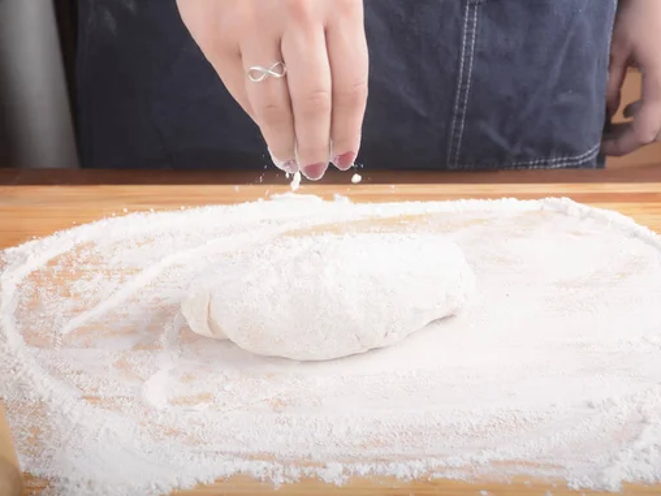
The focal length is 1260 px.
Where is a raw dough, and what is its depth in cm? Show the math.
Position in the image: (329, 293)
Opposite edges: (184, 309), (472, 277)
Apparent span = sqrt((472 - 184)**2 + (309 - 277)**2) = 290 px
True span ~ 17.5 cm
Depth = focal length * true span / apparent span = 1260 * 17.5 / 290 = 76.0 cm
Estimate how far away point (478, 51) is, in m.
0.950
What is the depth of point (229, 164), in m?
1.007
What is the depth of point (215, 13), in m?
0.767
